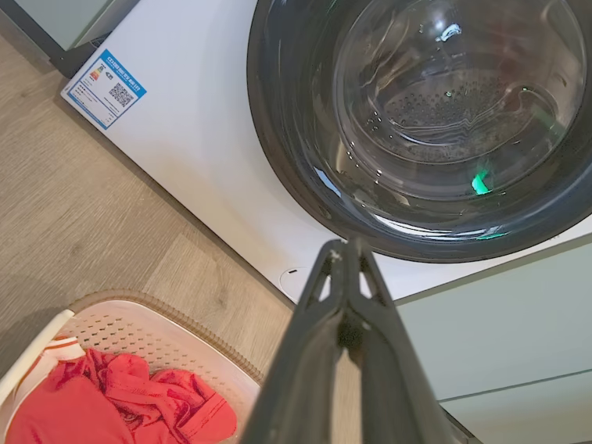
farther object (the point at <147, 157> | the point at <479, 356>)	The point at <479, 356>.
farther object (the point at <19, 420> | the point at <575, 430>)	The point at <575, 430>.
farther object (the point at <233, 423> | the point at <586, 120>)	The point at <233, 423>.
the point at <23, 277> camera range	49 centimetres.
3D dist the point at <19, 420> to the point at <575, 430>	130 centimetres.
